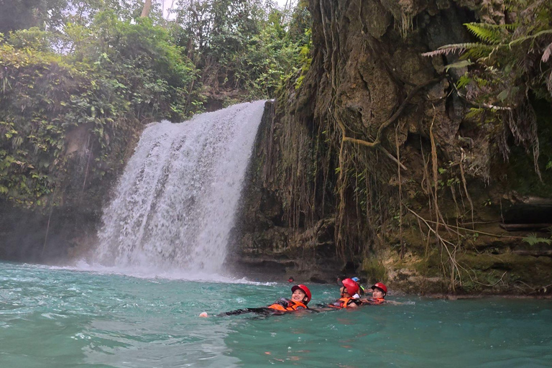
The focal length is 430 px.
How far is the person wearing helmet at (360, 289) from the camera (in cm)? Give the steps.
Edges: (354, 276), (361, 297)
Physical size ~ 39.4 cm
Apparent size = sqrt((361 - 354)**2 + (297 - 276)**2) = 22 px
Depth = focal length * physical size / apparent size = 430 * 39.4 / 22 = 770.1 cm
